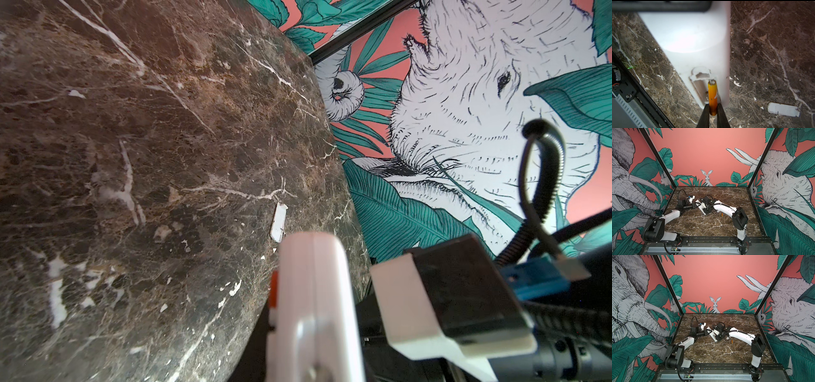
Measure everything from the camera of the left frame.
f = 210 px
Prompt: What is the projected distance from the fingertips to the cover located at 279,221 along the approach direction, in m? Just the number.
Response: 0.224

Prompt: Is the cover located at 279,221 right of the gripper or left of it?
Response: left

